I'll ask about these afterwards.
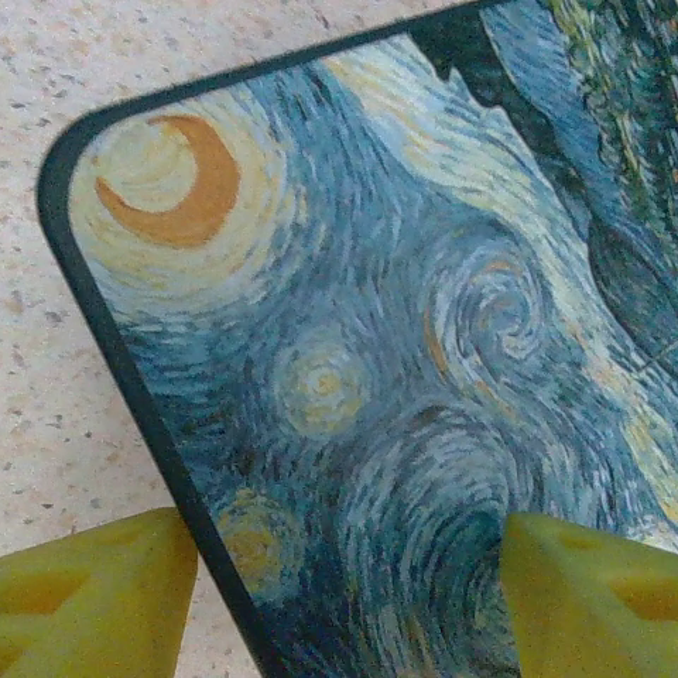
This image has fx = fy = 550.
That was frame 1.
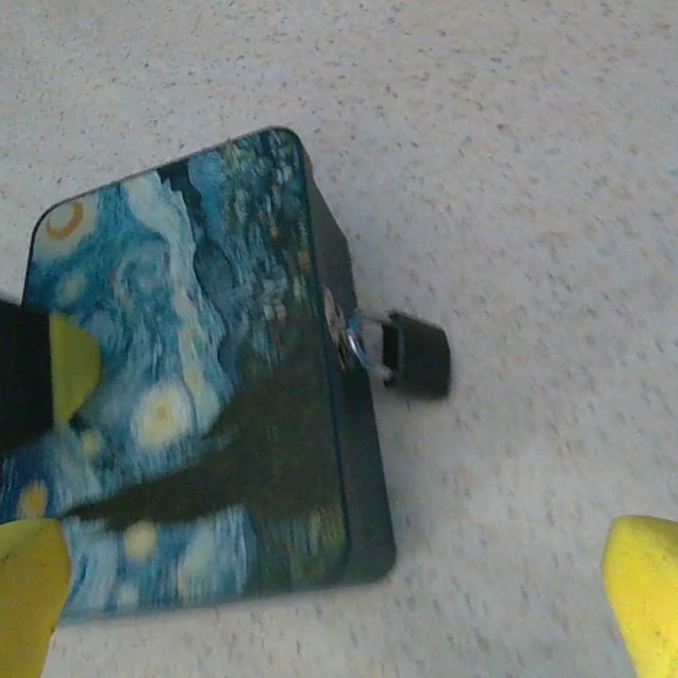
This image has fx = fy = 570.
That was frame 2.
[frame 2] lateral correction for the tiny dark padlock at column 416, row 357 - 3 cm to the right
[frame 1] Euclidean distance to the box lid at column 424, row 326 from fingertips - 4 cm
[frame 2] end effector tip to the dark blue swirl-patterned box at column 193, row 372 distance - 11 cm
